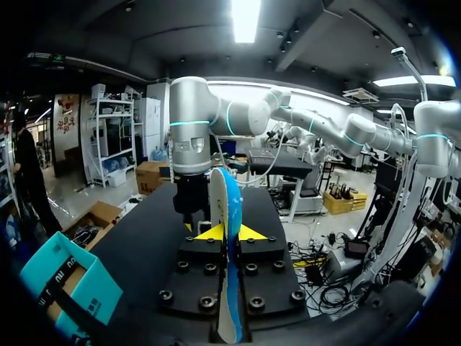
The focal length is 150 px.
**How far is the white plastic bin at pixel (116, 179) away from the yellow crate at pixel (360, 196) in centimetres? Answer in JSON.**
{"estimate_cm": 457.1}

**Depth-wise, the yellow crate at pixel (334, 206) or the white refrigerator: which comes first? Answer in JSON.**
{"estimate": "yellow crate"}

